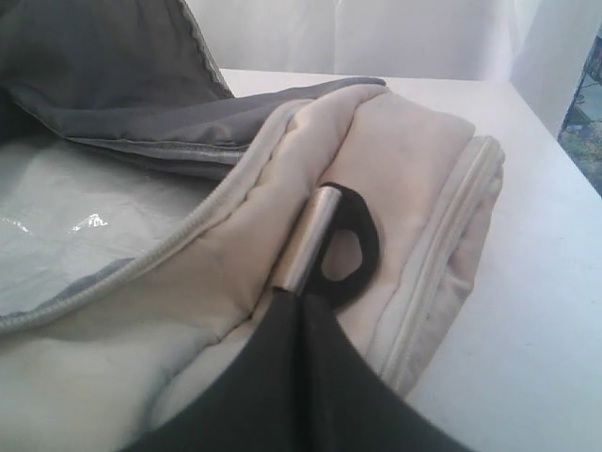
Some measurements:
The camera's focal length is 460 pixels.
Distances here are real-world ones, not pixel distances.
(1) dist point [594, 375] to point [577, 82]? Tell me briefly.
Solution: Roughly 614 millimeters in a straight line.
(2) Tell me the distance between point [576, 223] and point [106, 181]. Tell me briefly.
Solution: About 402 millimeters.
(3) am i right that point [576, 223] is further from camera than point [594, 375]
Solution: Yes.
(4) Between point [369, 401] and point [205, 125], what's the distance? Tell me briefly.
Solution: Estimated: 243 millimeters.
(5) Which sits closer to the camera, point [324, 424] or point [577, 82], in this frame? Tell me briefly.
Solution: Looks like point [324, 424].
(6) Estimate the distance between the camera and point [106, 181]. Tell me briefly.
Solution: 323 millimeters, roughly.
